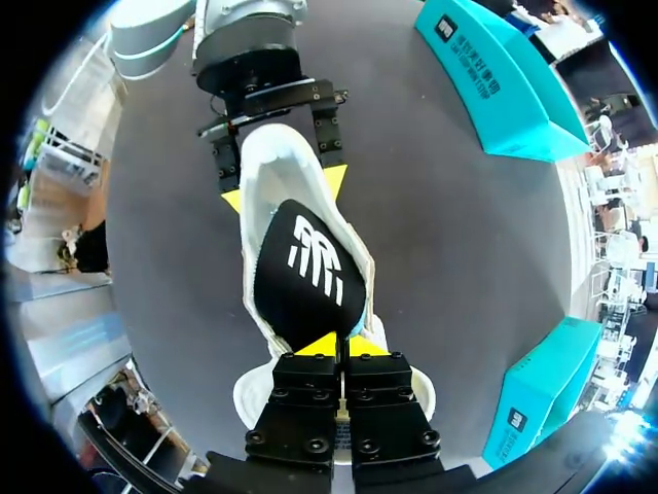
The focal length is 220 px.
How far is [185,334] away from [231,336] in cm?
7.4

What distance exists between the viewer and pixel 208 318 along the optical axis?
0.222m

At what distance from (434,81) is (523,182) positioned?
0.249m

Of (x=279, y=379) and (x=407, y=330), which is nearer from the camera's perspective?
(x=279, y=379)

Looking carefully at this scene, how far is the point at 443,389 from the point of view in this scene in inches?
10.60

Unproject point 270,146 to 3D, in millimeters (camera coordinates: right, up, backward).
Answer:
(-50, 73, -130)

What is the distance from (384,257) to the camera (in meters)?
0.251

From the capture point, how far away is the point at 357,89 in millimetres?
244

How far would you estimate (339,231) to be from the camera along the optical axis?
13.5 centimetres

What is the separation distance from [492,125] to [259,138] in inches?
13.03

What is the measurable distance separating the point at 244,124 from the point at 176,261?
0.187 metres

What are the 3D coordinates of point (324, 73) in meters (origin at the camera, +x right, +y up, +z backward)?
(-0.028, 0.264, -0.237)

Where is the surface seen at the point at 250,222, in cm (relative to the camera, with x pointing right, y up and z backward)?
(-6.5, 2.1, -14.0)

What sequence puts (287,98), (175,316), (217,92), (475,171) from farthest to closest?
1. (475,171)
2. (175,316)
3. (287,98)
4. (217,92)

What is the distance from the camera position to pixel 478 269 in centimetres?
27.3

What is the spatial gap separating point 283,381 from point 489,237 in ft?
1.078

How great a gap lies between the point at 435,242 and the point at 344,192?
0.427 ft

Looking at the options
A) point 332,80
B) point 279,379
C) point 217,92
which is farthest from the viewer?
point 332,80

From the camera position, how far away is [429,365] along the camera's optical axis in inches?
10.37

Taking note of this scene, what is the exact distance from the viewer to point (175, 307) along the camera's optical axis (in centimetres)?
21.4

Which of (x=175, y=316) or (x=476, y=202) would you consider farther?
(x=476, y=202)

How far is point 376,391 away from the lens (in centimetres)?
7.0
